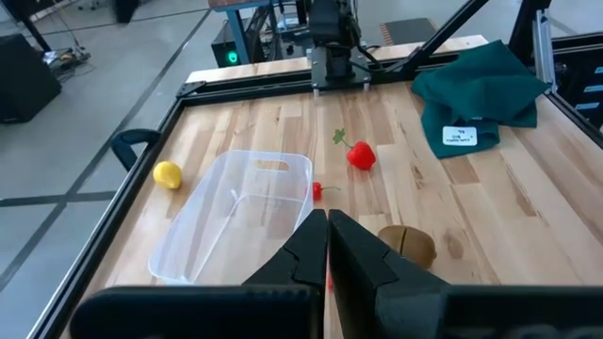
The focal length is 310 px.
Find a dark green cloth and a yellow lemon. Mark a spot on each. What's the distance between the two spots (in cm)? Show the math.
Dark green cloth: at (484, 88), depth ≈ 50.5 cm
Yellow lemon: at (166, 172), depth ≈ 50.0 cm
Gap across the image ≈ 54.7 cm
Depth gap = 50.5 - 50.0 = 0.5 cm
Total distance = sqrt(gap across the image^2 + depth gap^2) = sqrt(54.7^2 + 0.5^2) = 54.7 cm
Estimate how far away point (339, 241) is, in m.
0.084
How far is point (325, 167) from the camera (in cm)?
50.7
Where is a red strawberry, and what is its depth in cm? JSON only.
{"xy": [361, 155], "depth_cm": 47.3}
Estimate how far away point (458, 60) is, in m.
0.544
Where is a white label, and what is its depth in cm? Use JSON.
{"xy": [457, 136], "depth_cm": 50.3}
